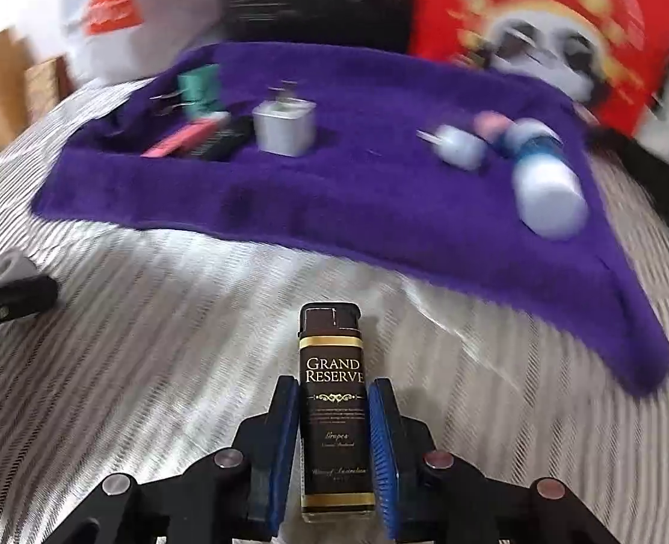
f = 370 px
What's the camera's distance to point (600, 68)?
about 8.8 inches

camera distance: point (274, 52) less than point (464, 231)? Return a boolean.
false

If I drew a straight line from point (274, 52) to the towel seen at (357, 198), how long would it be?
about 9.3 inches

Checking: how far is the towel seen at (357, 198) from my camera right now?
about 5.8 inches

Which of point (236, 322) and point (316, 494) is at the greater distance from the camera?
point (236, 322)

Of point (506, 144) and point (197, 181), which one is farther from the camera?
point (506, 144)

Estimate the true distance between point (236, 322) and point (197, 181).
about 2.7 inches

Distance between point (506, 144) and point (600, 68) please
about 5.8 inches

